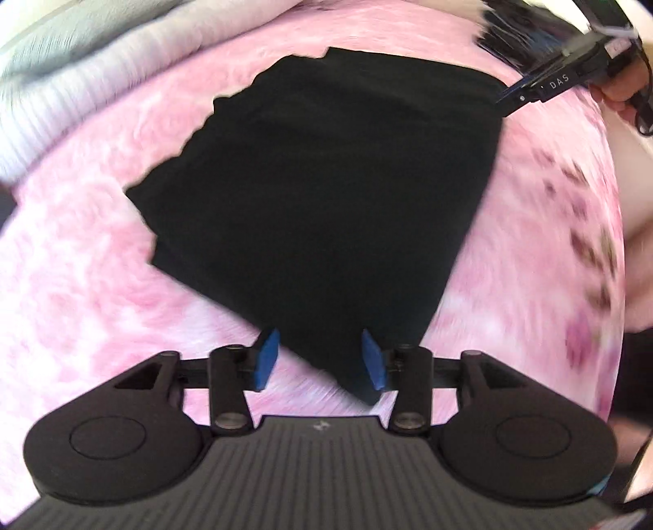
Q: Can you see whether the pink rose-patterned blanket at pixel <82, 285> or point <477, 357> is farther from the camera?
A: the pink rose-patterned blanket at pixel <82, 285>
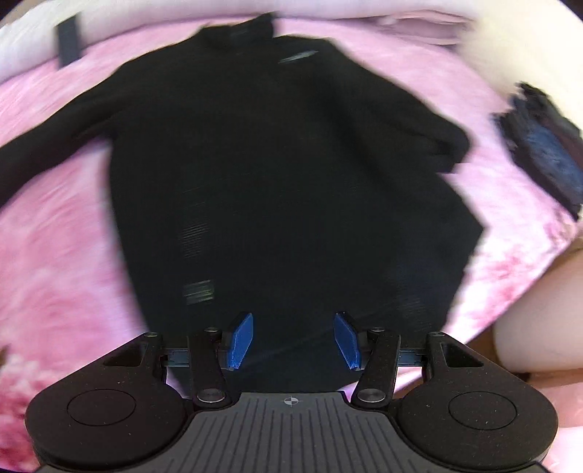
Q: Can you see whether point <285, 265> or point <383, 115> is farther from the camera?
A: point <383, 115>
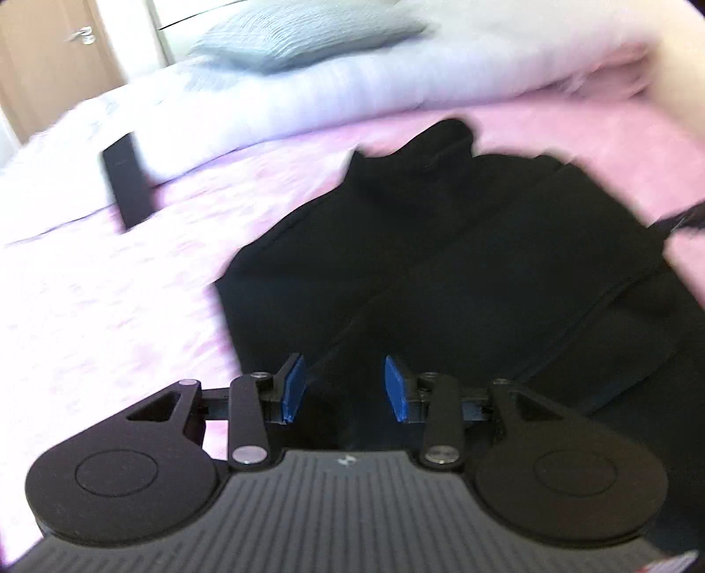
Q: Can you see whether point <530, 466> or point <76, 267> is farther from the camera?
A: point <76, 267>
